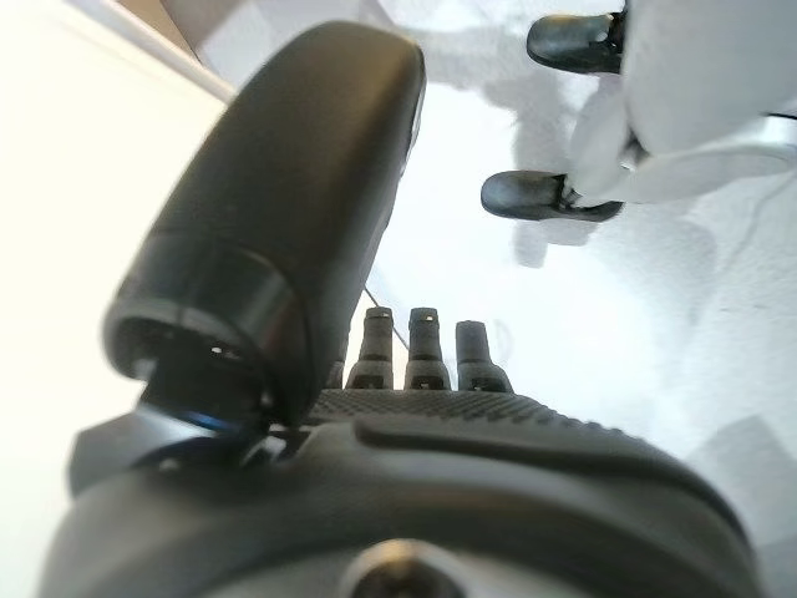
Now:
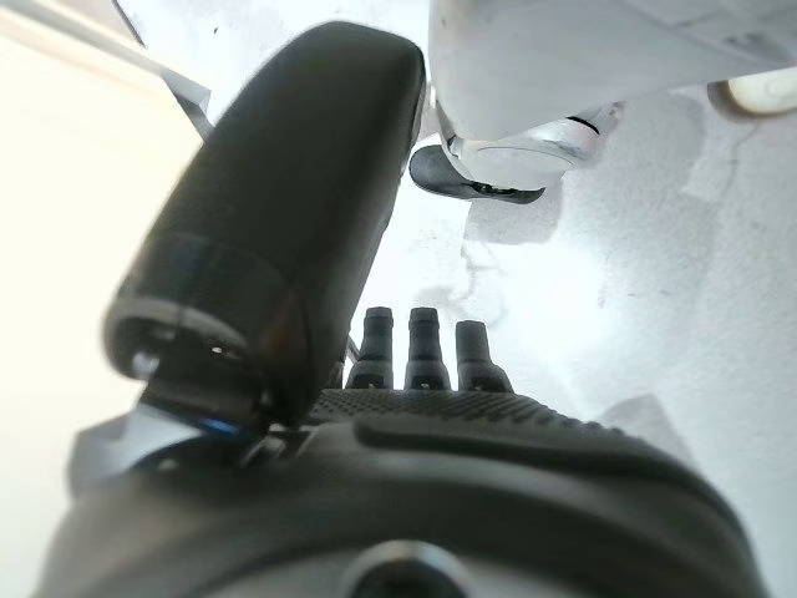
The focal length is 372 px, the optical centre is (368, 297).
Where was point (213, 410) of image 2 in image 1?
on the gripper
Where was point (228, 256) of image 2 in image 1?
on the gripper
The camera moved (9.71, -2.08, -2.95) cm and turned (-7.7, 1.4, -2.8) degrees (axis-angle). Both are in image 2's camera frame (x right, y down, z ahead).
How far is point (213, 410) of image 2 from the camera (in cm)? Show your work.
Same point in image 1: it moves with the camera, so can't triangulate
Depth ≈ 5.3 cm
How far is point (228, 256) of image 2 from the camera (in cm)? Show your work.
Same point in image 1: it moves with the camera, so can't triangulate
Depth ≈ 4.9 cm
